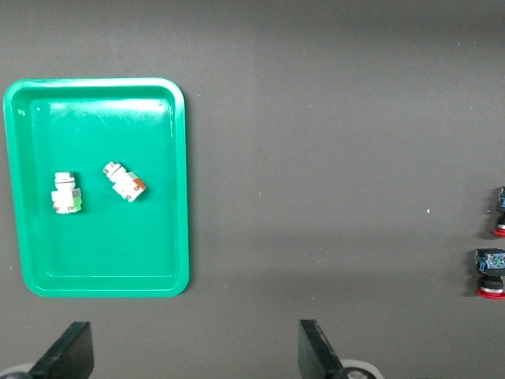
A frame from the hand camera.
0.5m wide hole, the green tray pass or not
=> yes
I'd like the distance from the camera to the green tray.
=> 0.578m
